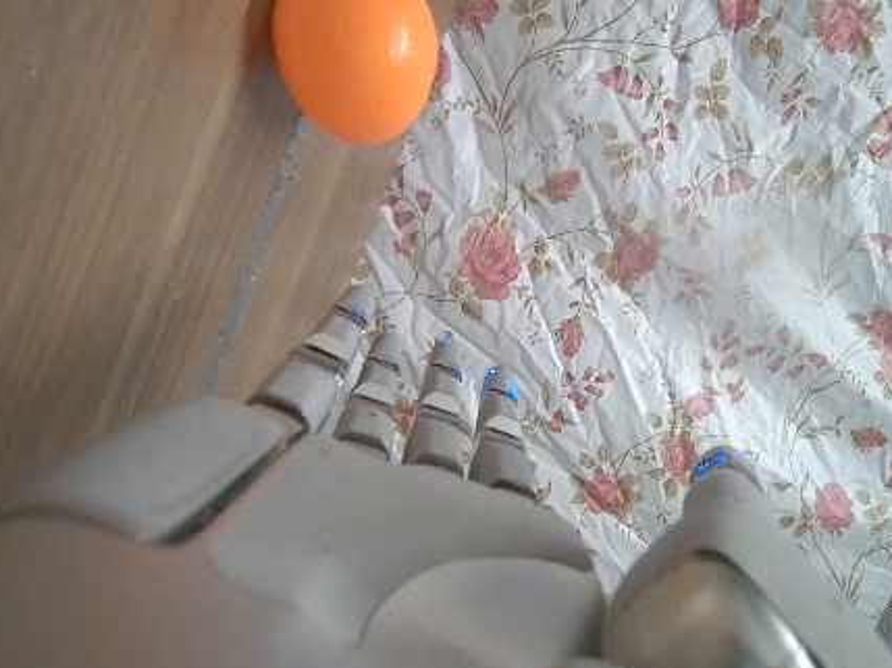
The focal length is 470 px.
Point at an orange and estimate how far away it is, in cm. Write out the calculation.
Pixel: (352, 21)
Edge pixels: (277, 55), (435, 55)
Size in pixels = 435 - 277 = 158 px
Real size ≈ 6.9 cm
Distance from the camera = focal length * real size / size in pixels = 470 * 6.9 / 158 = 20.5 cm
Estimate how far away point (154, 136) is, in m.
0.170
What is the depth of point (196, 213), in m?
0.212
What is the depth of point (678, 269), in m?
0.560
